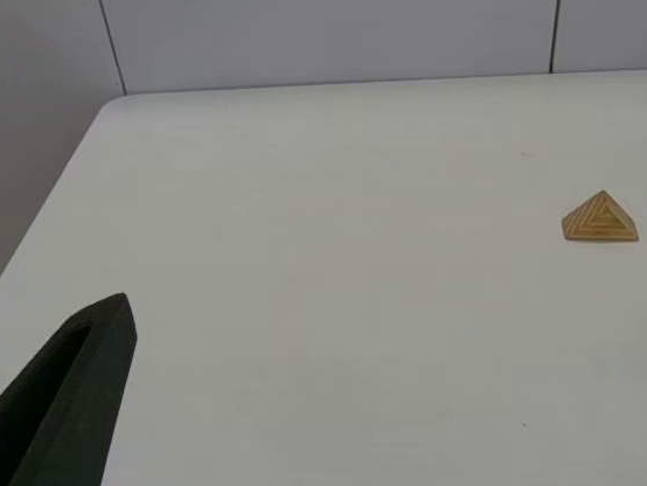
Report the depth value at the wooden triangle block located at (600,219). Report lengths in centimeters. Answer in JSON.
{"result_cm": 49.5}
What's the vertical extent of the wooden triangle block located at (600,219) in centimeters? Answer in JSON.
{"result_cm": 1.7}
